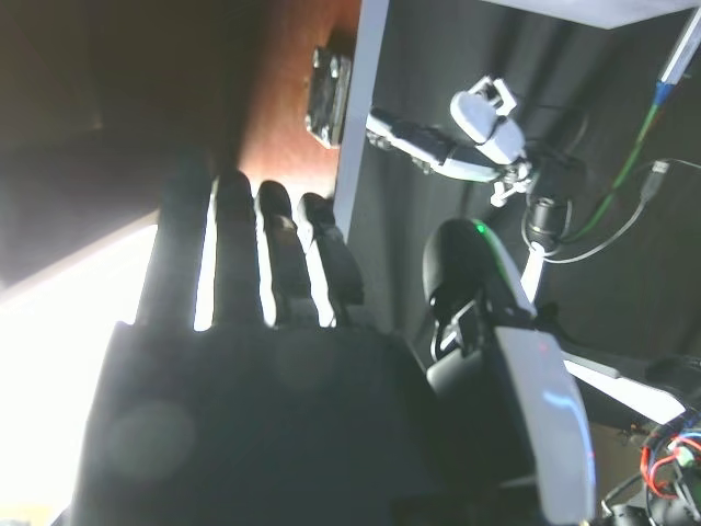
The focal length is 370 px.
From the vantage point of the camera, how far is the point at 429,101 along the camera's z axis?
82.2cm

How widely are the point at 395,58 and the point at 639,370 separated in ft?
2.49

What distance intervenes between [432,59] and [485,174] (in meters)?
0.49

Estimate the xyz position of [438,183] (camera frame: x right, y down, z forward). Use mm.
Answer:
(194, -267, 922)

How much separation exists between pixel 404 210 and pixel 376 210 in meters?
0.08

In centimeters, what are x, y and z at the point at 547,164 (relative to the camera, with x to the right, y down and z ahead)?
(23.1, -15.5, 45.2)

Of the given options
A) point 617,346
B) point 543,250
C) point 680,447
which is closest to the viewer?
point 680,447

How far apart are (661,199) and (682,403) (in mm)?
676

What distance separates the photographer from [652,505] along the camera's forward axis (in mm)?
338

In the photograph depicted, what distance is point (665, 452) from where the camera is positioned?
0.33 metres

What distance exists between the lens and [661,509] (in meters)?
0.33

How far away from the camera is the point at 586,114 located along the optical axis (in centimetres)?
75.1

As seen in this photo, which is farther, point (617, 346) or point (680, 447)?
point (617, 346)

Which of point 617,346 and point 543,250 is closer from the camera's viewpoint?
point 543,250

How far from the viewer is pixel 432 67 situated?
78.8cm

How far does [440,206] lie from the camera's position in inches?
37.21

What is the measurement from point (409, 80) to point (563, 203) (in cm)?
50.7

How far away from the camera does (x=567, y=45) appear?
69.9cm

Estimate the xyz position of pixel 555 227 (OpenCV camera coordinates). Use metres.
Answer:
(0.274, -0.088, 0.513)

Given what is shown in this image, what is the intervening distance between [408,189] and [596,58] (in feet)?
1.53

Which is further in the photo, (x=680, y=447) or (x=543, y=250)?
(x=543, y=250)

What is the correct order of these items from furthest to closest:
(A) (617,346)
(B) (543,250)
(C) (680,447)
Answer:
(A) (617,346), (B) (543,250), (C) (680,447)

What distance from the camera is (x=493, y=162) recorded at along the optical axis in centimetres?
44.0
